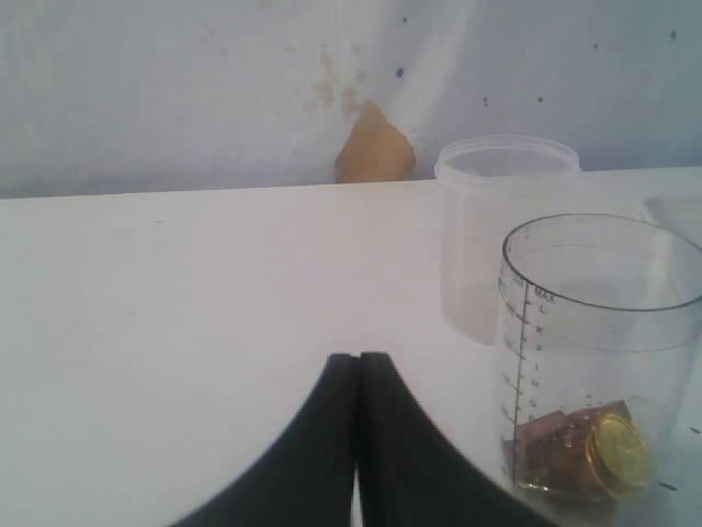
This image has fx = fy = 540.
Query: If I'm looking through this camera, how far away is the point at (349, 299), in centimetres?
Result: 43.3 cm.
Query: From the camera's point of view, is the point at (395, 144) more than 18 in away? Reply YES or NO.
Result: YES.
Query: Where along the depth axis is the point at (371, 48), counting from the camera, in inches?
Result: 24.6 in.
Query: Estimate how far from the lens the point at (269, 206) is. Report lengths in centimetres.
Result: 59.5 cm.
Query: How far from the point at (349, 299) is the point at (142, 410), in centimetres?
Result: 17.1 cm.
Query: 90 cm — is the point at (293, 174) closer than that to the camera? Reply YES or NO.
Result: YES.
